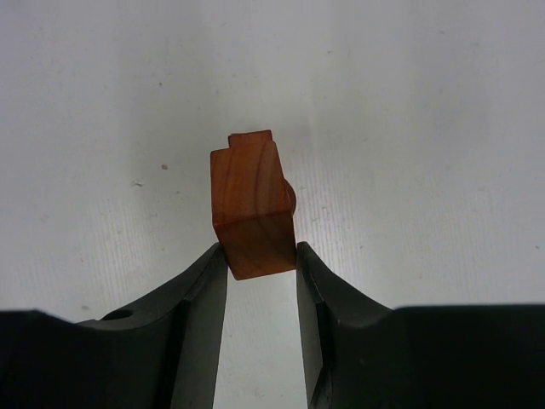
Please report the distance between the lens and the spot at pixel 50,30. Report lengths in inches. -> 11.0
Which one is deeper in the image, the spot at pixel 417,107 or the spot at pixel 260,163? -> spot at pixel 417,107
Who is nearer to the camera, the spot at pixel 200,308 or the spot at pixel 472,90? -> spot at pixel 200,308
